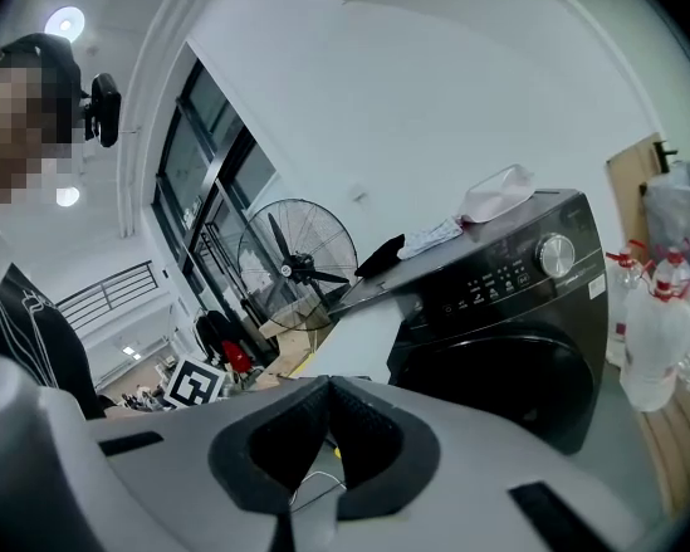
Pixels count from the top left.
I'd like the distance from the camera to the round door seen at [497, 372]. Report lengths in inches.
about 10.0 inches
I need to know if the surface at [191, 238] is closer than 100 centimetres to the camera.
no
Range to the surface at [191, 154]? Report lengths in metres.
about 2.294 metres
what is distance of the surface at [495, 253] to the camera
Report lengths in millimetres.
about 262 millimetres
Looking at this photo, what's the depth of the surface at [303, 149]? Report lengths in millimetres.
about 1140 millimetres
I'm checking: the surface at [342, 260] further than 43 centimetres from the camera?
yes
